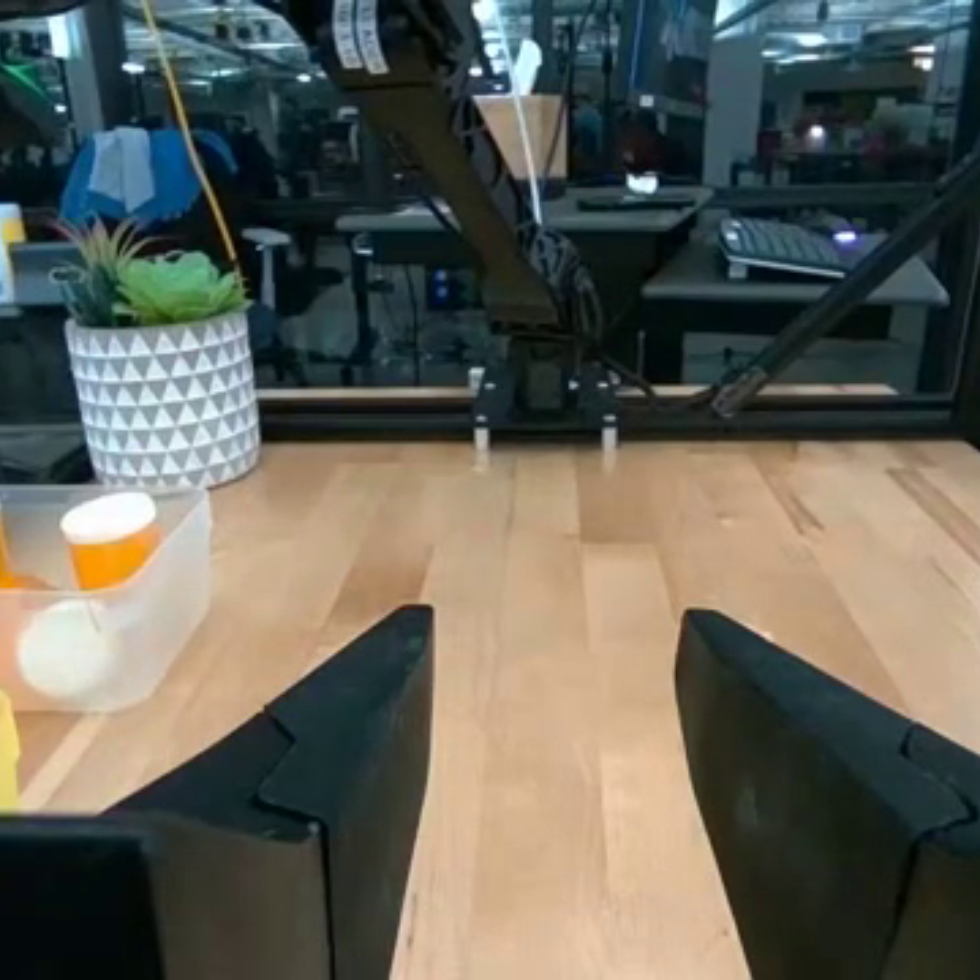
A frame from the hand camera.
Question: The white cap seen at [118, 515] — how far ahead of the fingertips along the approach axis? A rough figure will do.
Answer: 0.32 metres

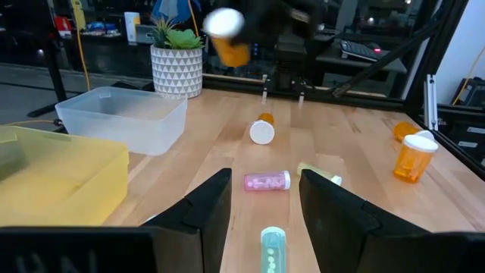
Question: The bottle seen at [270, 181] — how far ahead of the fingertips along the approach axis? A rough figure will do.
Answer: 0.20 metres

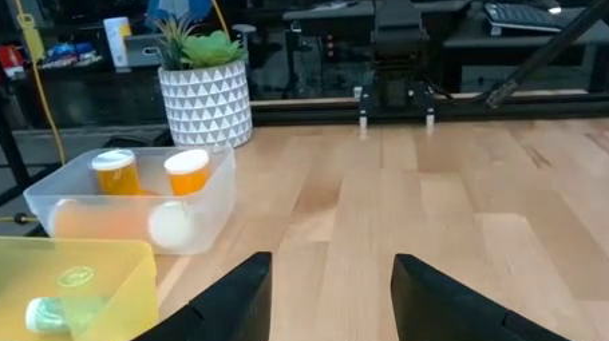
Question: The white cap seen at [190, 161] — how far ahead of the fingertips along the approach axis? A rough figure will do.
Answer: 0.34 metres

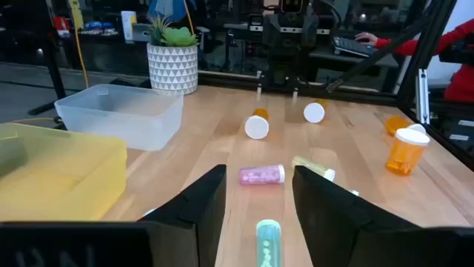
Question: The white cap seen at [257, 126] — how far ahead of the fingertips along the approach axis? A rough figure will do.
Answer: 0.33 metres

